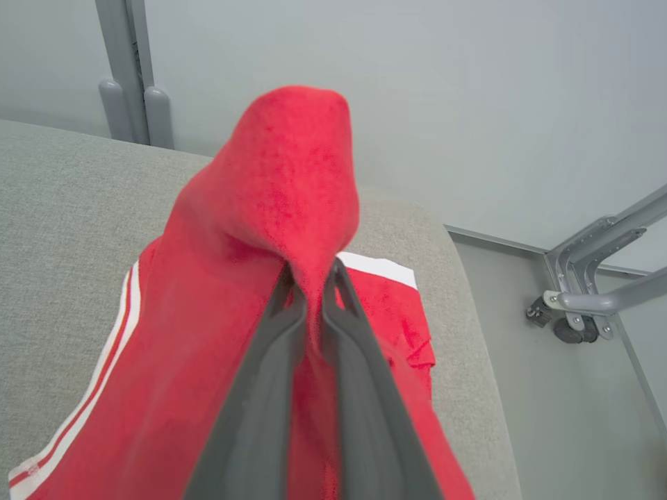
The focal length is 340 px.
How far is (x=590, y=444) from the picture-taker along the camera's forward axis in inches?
22.60

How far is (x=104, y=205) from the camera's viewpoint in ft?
0.894

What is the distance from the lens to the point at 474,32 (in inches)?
18.81

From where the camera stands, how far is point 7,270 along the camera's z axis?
0.219 m

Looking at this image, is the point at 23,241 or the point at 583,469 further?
the point at 583,469

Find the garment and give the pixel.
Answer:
[271,209]

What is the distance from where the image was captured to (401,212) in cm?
38.6

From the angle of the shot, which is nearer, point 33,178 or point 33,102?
point 33,178

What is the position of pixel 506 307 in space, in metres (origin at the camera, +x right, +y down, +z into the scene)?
(0.342, 0.115, 0.684)

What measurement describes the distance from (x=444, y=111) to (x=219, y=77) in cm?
37.5

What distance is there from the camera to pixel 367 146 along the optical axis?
639 mm

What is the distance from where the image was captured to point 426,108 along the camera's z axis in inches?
22.70

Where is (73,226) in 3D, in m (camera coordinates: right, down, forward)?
(-0.203, -0.018, 0.253)

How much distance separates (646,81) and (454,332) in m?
0.545

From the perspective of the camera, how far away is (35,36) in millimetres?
453

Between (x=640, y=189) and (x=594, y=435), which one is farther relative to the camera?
(x=640, y=189)

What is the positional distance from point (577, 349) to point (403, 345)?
613 millimetres

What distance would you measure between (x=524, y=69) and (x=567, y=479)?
642 mm
